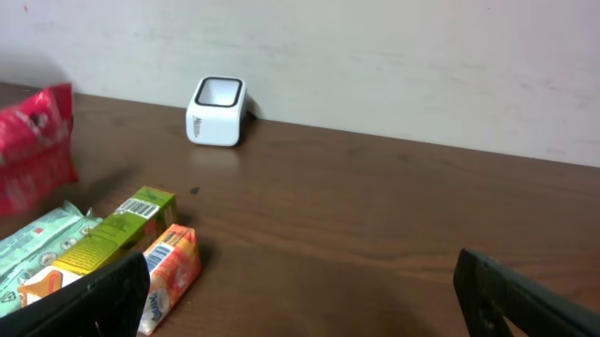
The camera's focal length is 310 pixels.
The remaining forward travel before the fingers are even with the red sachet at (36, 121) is 8.0 inches.
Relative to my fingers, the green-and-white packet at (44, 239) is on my left.
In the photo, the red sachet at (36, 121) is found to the left of the gripper.
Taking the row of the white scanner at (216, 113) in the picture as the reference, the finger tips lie below it.
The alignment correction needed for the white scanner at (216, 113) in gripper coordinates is 5.2 inches left and 2.0 inches down.
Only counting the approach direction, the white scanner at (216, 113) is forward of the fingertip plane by 15.9 inches.
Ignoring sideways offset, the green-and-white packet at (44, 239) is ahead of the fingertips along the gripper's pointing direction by 5.6 inches.
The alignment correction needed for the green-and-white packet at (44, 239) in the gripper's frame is 8.8 inches left and 3.8 inches down.
